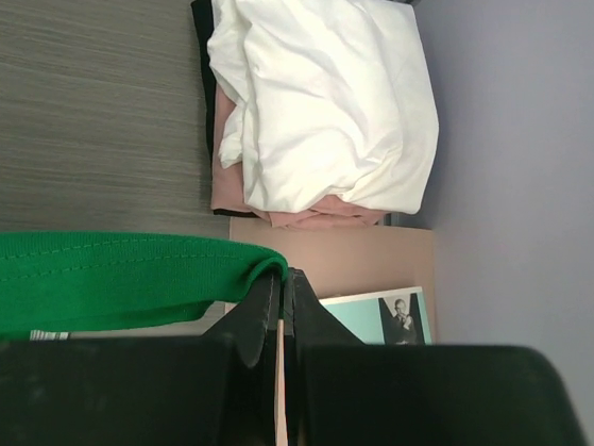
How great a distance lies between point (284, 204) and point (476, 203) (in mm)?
204

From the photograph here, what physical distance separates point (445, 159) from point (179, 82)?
309 mm

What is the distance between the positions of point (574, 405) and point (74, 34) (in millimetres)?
553

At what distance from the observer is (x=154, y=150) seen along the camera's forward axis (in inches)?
16.43

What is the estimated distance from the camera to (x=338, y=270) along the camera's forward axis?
450 millimetres

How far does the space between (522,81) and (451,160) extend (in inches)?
4.34

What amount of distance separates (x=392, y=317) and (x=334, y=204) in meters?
0.13

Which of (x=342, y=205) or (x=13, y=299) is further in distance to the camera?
(x=342, y=205)

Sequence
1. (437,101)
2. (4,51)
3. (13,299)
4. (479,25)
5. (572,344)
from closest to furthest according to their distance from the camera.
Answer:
(13,299)
(572,344)
(4,51)
(479,25)
(437,101)

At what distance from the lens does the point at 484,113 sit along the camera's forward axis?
1.417 ft

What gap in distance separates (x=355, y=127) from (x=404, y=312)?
0.20m

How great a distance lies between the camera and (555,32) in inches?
14.25

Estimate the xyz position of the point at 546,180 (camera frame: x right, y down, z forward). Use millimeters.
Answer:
(214, -36, 357)

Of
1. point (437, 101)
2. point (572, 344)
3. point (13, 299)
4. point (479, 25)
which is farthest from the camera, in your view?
point (437, 101)

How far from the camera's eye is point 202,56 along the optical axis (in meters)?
0.43

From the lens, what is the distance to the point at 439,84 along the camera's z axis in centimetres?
50.5

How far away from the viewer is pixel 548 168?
0.36 metres

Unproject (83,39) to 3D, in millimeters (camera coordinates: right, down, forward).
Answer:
(-216, -185, 415)

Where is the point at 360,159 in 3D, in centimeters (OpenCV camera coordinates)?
(6.1, -6.1, 39.9)

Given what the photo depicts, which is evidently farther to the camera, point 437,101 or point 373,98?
point 437,101

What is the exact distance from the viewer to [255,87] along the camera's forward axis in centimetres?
37.0

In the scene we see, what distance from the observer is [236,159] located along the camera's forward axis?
373 millimetres
